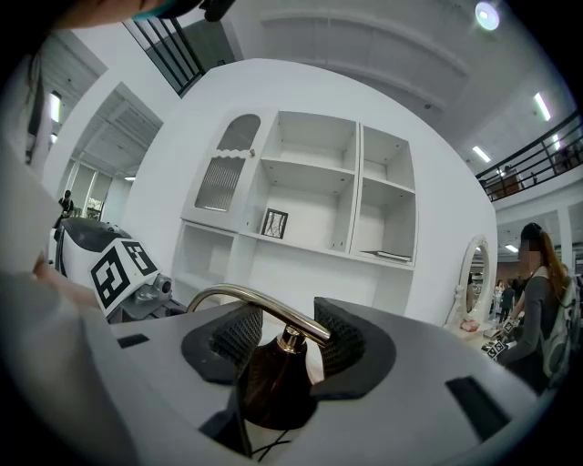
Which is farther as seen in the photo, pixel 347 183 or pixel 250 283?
pixel 250 283

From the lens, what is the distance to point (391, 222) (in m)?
0.628

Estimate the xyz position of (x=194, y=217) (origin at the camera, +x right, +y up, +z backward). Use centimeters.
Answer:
(-40.2, 5.6, -50.5)

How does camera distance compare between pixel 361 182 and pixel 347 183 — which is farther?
pixel 347 183

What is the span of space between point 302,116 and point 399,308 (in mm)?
1002

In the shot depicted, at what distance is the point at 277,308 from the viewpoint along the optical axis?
3.55 inches

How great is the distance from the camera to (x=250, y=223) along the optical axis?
1.903 feet

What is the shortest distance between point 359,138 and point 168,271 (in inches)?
54.51

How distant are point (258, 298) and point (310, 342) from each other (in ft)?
2.548

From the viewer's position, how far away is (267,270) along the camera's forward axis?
2.347 ft

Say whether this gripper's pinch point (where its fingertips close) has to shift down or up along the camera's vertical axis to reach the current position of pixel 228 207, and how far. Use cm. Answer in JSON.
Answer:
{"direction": "up", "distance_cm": 14.4}

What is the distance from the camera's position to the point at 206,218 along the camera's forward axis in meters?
0.498

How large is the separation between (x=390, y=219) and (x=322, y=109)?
0.952 m

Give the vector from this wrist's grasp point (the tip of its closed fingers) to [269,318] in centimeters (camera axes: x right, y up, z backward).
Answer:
(-11.1, -42.1, -55.9)

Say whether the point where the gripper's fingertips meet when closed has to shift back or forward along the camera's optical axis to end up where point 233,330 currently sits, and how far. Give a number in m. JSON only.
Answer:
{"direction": "back", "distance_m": 0.038}

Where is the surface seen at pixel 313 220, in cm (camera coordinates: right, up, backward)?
(12.3, 5.3, -73.2)

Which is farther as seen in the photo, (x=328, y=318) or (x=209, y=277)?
(x=209, y=277)

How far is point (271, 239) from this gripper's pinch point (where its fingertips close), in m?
0.382

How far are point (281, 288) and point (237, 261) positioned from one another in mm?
302

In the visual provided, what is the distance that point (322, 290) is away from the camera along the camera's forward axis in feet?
2.219

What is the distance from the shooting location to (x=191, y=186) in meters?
0.529

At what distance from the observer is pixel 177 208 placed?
2.698ft

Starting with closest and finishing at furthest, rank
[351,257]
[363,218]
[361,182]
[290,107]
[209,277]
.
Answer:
[351,257] < [361,182] < [209,277] < [363,218] < [290,107]

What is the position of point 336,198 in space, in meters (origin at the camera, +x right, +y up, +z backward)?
(0.255, 0.177, -0.739)

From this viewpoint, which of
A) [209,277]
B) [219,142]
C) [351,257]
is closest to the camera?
[351,257]

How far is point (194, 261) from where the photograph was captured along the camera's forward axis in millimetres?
611

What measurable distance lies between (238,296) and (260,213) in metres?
0.612
